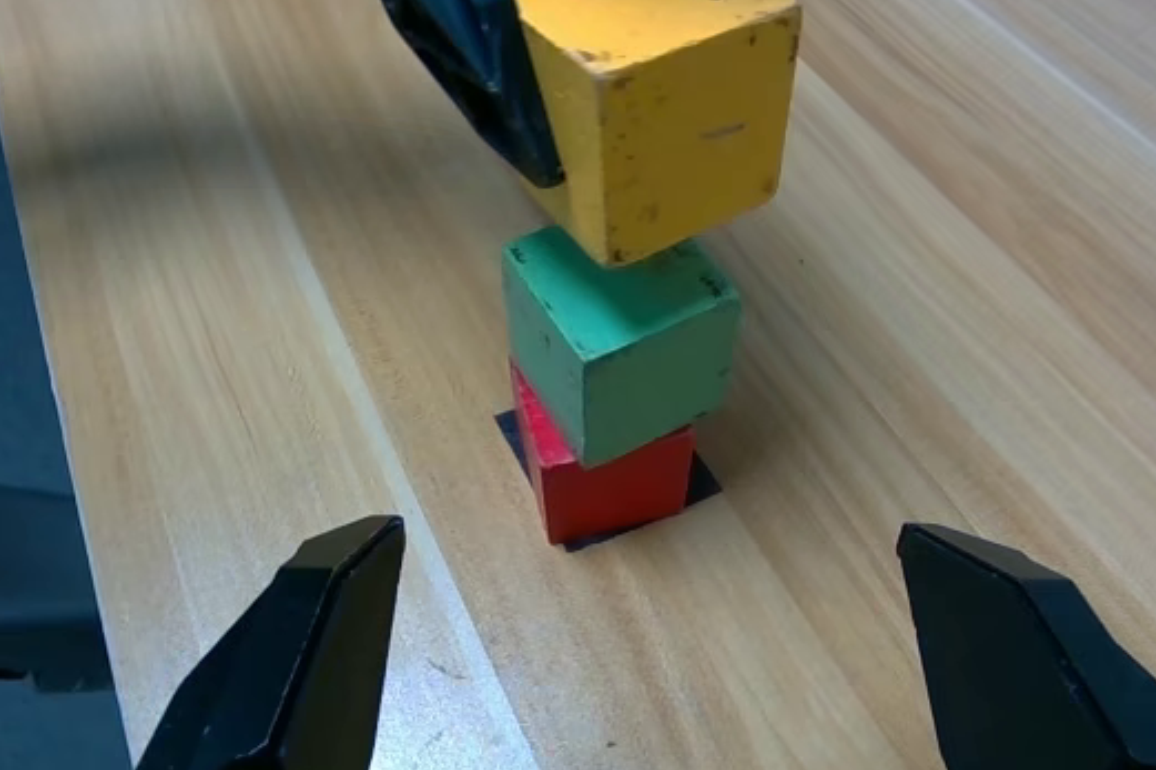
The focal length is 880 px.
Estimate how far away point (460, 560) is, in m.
0.242
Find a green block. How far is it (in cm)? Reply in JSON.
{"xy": [622, 351], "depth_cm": 18.0}
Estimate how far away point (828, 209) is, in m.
0.313
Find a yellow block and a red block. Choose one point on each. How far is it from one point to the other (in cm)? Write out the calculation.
Yellow block: at (662, 69), depth ≈ 14.0 cm
Red block: at (642, 487), depth ≈ 23.2 cm
Offset across the image ≈ 6.5 cm
Depth offset = 23.2 - 14.0 = 9.2 cm
Straight-line distance = √(offset across the image² + depth offset²) = √(6.5² + 9.2²) = 11.3 cm
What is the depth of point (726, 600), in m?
0.233
